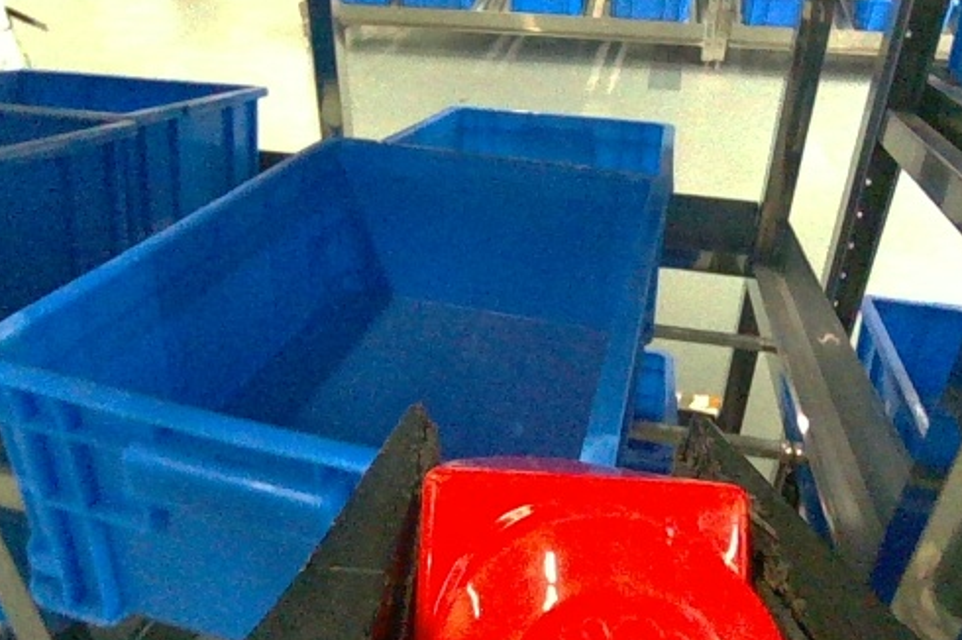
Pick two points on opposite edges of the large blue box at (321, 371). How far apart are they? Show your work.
Actual size: about 45.9 cm
Endpoints: (28, 507), (665, 213)
Size in the image = sqrt((665 - 28)^2 + (507 - 213)^2) = 702 px
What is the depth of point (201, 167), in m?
1.107
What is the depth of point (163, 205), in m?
1.032
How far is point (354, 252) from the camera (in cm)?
78.5
